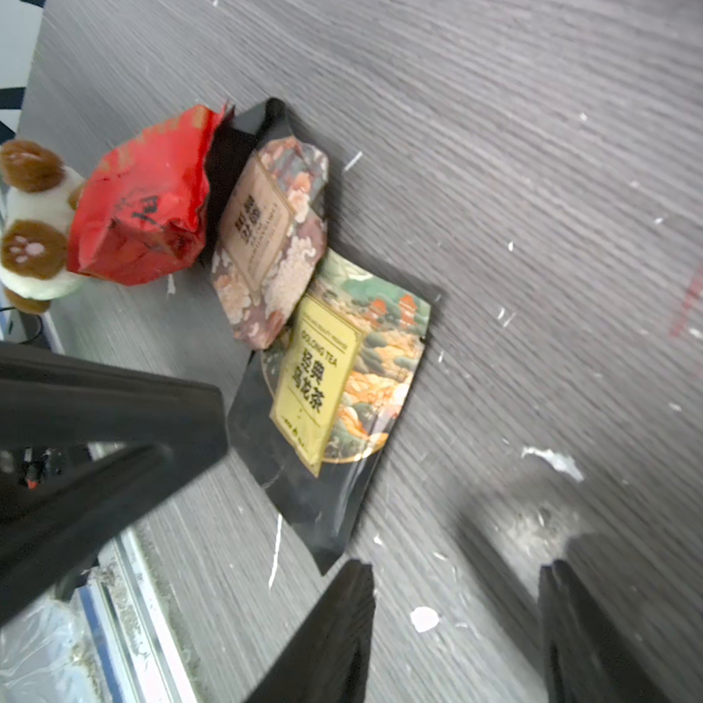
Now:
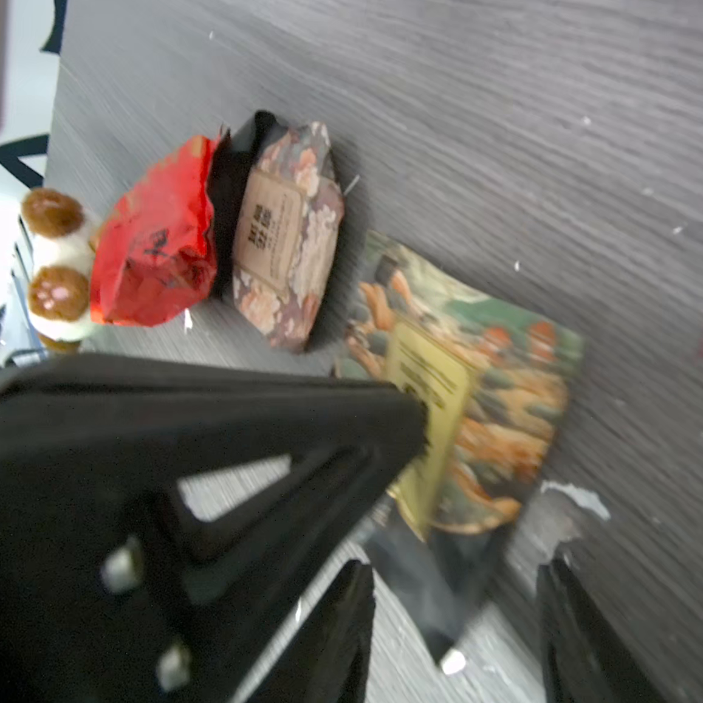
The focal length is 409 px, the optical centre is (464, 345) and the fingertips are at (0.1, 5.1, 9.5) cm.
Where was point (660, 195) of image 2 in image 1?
[645, 188]
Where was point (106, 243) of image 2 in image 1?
[90, 196]
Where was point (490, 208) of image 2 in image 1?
[489, 191]
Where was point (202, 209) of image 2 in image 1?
[196, 184]
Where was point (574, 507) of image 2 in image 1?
[551, 471]
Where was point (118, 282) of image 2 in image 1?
[101, 237]
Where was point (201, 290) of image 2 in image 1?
[185, 260]
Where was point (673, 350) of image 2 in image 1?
[649, 328]
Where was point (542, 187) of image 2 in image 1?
[539, 174]
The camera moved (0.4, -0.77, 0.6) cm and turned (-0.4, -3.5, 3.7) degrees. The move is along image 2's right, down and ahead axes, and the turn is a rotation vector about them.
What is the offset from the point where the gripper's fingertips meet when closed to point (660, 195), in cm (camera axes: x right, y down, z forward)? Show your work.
Match in image 1: (645, 188)
Lens distortion: small
Corrected for the turn = (645, 188) rotated by (0.4, 3.5, -3.7) degrees = (665, 168)
Shift in y = 168 - 195 = -27 px
Pixels from centre = 168 - 345 = -177 px
Depth = (focal length × move down - pixels from centre × move ahead) / shift = (409 × (-0.77) - (-177) × 0.6) / (-27) = (-314.93 - (-106.2)) / (-27) = -208.73 / (-27) = 7.7 cm
Right of the camera = (x - centre x) × depth / focal length = (660 - 464) × 7.7 / 409 = 3.7 cm
Down from the camera = (y - centre y) × depth / focal length = (195 - 345) × 7.7 / 409 = -2.8 cm
Offset = (right, down, depth) - fingertips = (3.7, -2.8, 7.7) - (0.1, 5.1, 9.5) = (3.6, -7.9, -1.8) cm
Would the fingertips close on that exact spot? no
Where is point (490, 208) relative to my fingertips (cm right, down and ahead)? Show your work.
Match in image 1: (489, 191)
Lens distortion: small
Corrected for the turn = (489, 191) rotated by (0.4, 3.5, -3.7) degrees = (504, 185)
Shift in y = 185 - 208 = -23 px
Pixels from centre = 185 - 345 = -160 px
Depth = (focal length × move down - pixels from centre × move ahead) / shift = (409 × (-0.77) - (-160) × 0.6) / (-23) = (-314.93 - (-96)) / (-23) = -218.93 / (-23) = 9.5 cm
Right of the camera ≈ 0.6 cm
Down from the camera ≈ -3.0 cm
Offset = (right, down, depth) - fingertips = (0.6, -3.0, 9.5) - (0.1, 5.1, 9.5) = (0.5, -8.1, 0.0) cm
Would the fingertips close on that exact spot? no
